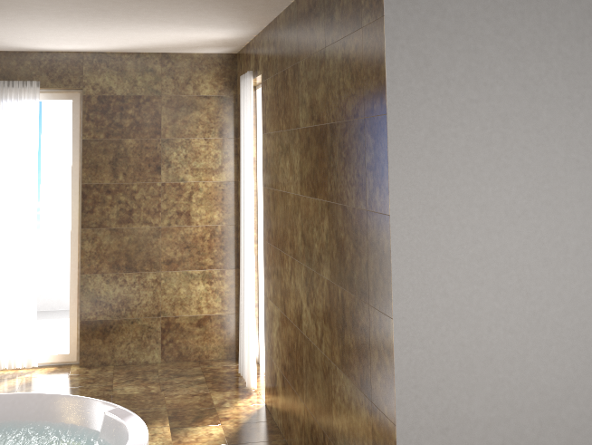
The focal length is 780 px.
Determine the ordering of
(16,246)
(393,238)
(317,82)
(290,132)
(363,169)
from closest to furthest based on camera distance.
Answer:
1. (393,238)
2. (363,169)
3. (317,82)
4. (290,132)
5. (16,246)

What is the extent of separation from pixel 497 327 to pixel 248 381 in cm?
312

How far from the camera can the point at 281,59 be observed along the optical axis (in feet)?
15.2

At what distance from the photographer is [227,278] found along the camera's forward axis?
6606 millimetres

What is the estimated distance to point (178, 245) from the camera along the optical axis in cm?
649

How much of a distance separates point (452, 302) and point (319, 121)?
1.22 m

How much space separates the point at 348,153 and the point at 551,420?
48.4 inches

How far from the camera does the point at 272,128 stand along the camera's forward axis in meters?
4.96

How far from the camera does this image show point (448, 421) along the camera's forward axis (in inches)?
116

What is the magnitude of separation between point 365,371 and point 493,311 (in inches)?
22.8

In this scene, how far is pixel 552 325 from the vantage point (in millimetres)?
2996

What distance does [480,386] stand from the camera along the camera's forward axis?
9.69ft

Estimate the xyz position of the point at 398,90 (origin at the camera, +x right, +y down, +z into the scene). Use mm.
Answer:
(372, -474, 2805)

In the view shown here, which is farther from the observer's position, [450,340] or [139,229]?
[139,229]

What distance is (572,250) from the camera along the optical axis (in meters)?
2.99

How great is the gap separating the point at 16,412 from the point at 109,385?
1.03 metres

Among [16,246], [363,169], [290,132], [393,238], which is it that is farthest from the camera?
[16,246]

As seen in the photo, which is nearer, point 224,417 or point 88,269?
point 224,417

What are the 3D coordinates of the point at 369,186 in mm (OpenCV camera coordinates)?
(282, -141, 3043)

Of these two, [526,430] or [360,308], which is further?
[360,308]

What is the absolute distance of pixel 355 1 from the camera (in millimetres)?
3105

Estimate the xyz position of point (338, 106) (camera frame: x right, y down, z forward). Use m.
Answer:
(0.19, -0.51, 3.43)

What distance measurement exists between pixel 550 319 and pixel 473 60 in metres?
0.98
